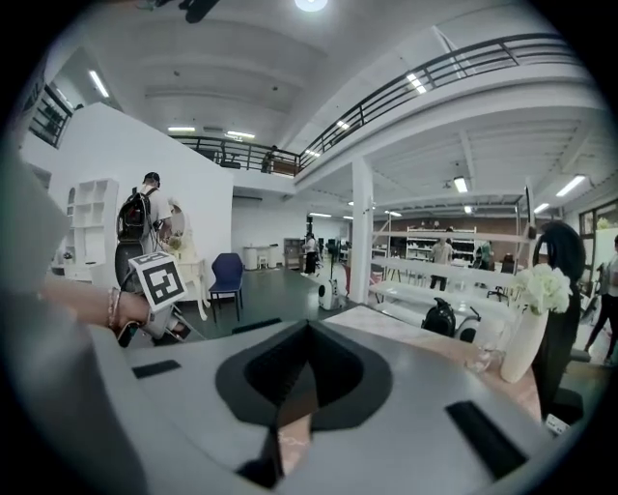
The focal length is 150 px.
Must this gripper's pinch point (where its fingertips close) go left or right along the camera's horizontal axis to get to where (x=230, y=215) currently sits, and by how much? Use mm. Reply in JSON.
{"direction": "left", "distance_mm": 1264}

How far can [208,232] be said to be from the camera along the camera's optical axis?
1.948 m

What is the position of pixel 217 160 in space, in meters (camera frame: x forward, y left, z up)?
(3.382, 2.643, 2.507)

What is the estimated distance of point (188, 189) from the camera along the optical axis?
1.725 meters

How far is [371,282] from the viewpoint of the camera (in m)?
2.268

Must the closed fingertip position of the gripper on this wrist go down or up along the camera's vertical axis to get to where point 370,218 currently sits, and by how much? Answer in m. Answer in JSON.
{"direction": "up", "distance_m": 0.508}

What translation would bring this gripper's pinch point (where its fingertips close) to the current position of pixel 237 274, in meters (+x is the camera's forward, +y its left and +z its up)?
(1.901, 1.078, -0.338)

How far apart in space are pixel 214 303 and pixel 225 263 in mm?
829

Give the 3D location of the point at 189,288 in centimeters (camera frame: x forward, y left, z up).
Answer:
(184.1, 187.3, -63.5)

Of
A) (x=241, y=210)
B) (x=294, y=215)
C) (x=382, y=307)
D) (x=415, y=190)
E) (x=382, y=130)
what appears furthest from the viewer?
(x=294, y=215)

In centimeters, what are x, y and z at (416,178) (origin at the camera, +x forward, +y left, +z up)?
(292.6, -262.2, 171.1)

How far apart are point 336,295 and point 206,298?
6.596 ft

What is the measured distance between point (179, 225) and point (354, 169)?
2.841m

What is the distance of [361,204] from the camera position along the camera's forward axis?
2086 millimetres

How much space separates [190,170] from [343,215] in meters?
6.271

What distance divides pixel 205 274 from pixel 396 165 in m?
4.092

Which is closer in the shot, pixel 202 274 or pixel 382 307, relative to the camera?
pixel 202 274

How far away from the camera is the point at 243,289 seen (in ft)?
9.472

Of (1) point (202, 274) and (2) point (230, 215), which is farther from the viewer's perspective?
(2) point (230, 215)

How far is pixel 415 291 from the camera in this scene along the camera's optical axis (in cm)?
189.7

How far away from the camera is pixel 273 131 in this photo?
19.006 feet

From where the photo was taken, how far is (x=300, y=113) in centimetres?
415.3

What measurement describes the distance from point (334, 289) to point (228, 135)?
26.001 ft

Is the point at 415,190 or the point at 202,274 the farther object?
the point at 415,190

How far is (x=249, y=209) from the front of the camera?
4762 millimetres

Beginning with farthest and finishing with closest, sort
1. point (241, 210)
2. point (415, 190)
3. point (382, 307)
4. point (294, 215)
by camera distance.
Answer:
point (294, 215)
point (241, 210)
point (415, 190)
point (382, 307)

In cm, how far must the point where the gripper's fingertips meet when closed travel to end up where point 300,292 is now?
290.7
